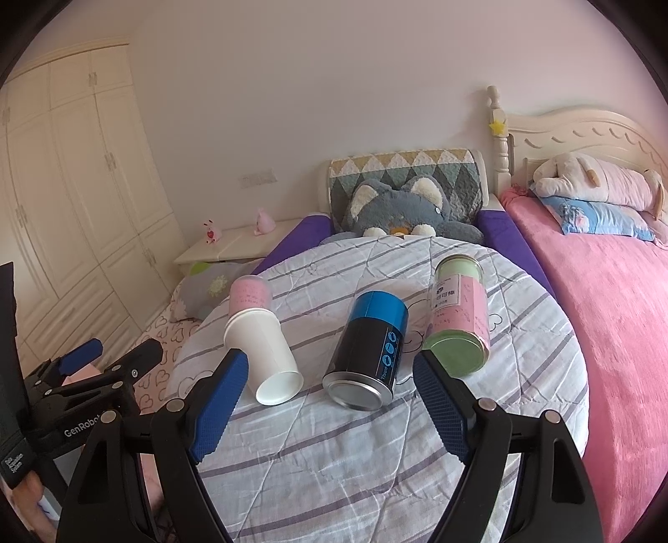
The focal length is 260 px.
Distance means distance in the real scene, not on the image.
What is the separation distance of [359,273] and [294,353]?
181 mm

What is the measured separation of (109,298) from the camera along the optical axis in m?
1.31

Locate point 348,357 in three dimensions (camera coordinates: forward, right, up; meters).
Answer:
(0.217, 0.017, -0.061)

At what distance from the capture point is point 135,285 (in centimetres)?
152.2

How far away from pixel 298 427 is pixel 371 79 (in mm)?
1300

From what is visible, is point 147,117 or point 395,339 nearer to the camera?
point 395,339

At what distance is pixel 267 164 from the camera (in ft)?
4.40

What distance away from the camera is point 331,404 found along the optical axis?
0.24m

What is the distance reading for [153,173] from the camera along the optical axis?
1.57 metres

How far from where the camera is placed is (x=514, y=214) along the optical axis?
31.74 inches

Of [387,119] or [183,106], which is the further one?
[183,106]

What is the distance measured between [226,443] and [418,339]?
24.4cm

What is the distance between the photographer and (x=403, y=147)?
1.06 meters

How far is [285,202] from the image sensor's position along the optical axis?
145.5 centimetres

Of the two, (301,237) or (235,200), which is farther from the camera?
(235,200)

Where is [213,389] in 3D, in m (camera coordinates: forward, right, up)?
(0.082, -0.042, -0.038)

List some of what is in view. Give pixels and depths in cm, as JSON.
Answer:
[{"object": "striped quilt", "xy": [375, 438], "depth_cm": 19.9}]

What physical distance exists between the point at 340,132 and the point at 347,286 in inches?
40.96
